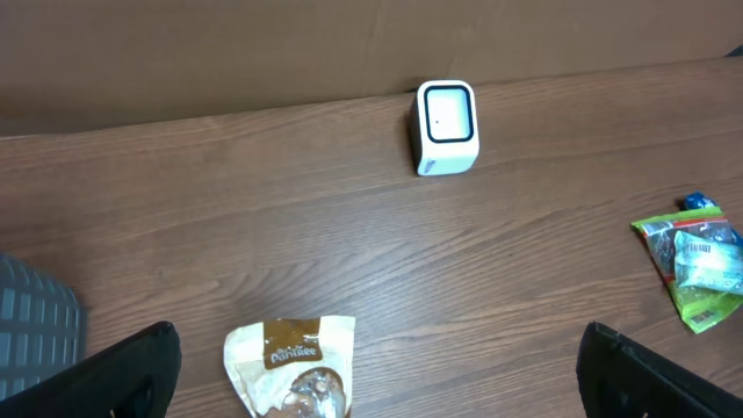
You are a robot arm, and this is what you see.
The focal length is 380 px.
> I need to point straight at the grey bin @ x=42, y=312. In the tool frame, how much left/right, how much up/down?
left: 321 millimetres and down: 175 millimetres
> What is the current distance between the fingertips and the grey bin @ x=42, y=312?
420 millimetres
